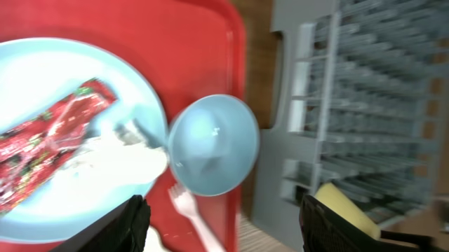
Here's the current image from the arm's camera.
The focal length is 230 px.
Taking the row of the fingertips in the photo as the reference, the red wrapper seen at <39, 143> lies above it.
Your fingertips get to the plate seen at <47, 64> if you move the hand 16.0 cm left, 3.4 cm up and 13.6 cm forward.
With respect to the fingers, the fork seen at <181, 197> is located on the left.
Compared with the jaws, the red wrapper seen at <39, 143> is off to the left.
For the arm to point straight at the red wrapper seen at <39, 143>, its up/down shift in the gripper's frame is 2.9 cm down.
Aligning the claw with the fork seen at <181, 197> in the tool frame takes 5.6 cm left and 13.7 cm down.
